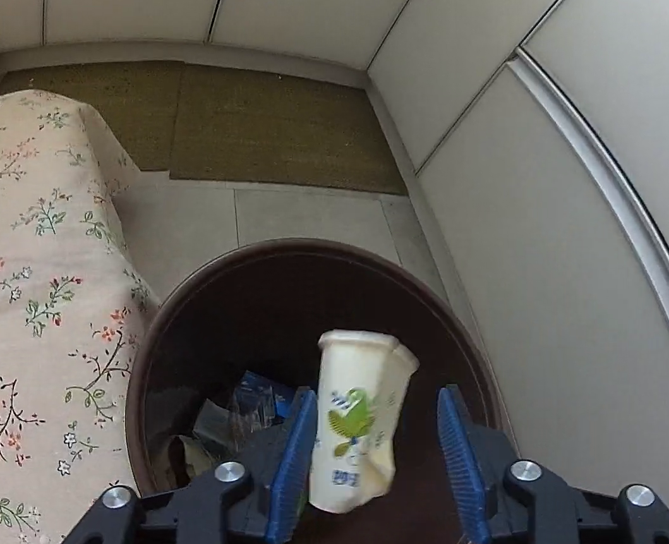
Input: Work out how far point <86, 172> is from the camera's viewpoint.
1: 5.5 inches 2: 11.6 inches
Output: 2
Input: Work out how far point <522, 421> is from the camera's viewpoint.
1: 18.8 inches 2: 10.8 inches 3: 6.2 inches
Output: 1
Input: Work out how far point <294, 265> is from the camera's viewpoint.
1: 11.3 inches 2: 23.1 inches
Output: 1
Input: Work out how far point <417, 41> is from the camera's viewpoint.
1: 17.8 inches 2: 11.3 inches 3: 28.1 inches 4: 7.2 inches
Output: 3
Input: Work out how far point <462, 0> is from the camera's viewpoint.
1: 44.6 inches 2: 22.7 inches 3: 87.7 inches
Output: 2
